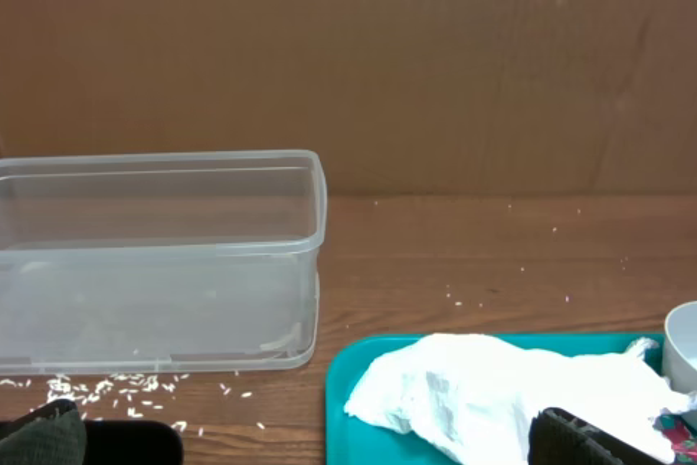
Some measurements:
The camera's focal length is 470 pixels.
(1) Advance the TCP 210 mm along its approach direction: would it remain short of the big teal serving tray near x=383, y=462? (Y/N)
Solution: N.
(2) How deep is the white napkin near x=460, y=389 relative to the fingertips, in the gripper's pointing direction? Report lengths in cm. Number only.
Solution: 13.4
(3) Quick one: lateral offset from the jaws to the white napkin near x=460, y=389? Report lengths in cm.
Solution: 8.5 to the right
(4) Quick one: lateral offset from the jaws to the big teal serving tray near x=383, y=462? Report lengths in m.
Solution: 0.043 to the right
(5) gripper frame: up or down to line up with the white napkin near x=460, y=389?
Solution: down
